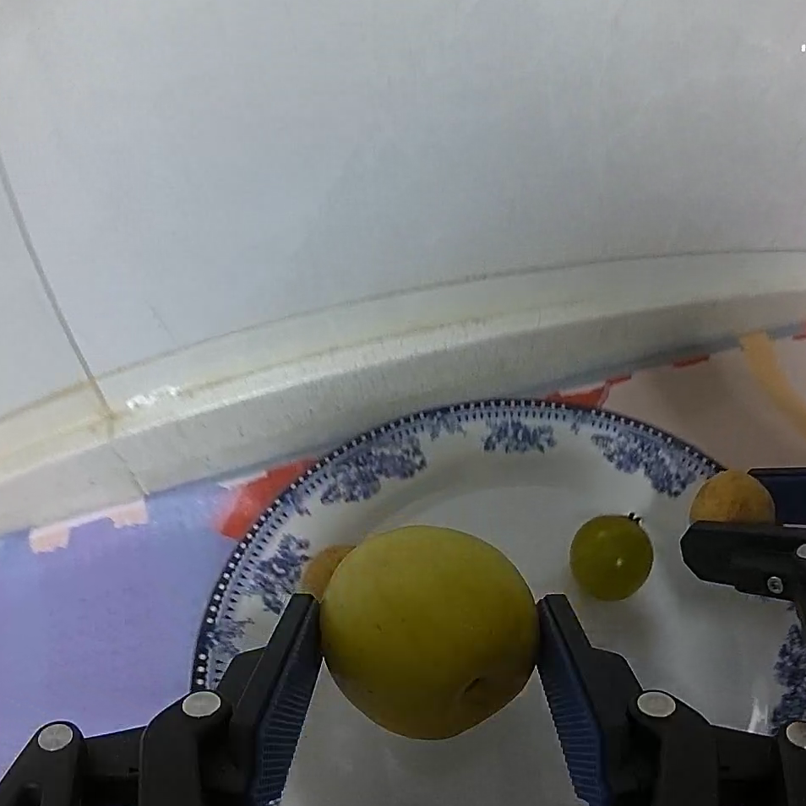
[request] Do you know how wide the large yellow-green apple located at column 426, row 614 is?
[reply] 4.7 cm.
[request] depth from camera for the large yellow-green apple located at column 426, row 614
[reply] 10.0 cm.
